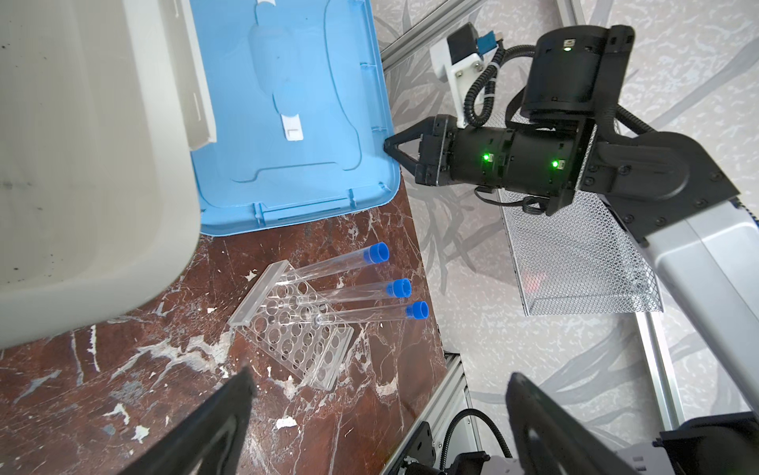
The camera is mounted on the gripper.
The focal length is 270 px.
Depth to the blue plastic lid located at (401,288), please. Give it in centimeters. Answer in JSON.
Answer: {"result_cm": 23.8}
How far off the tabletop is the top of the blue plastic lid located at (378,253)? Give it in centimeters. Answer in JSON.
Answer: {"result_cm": 16.2}
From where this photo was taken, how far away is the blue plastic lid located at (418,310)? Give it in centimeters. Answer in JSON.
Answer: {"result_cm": 25.8}
